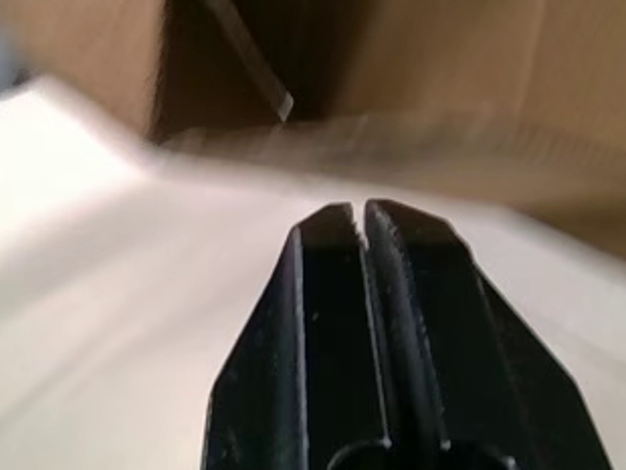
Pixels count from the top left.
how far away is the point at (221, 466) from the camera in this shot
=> 6.2 cm
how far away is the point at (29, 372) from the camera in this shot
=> 36.9 cm
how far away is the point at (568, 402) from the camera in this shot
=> 6.6 cm
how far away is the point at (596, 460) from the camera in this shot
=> 6.3 cm
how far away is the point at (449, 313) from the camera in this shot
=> 7.1 cm
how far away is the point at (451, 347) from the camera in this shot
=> 6.8 cm
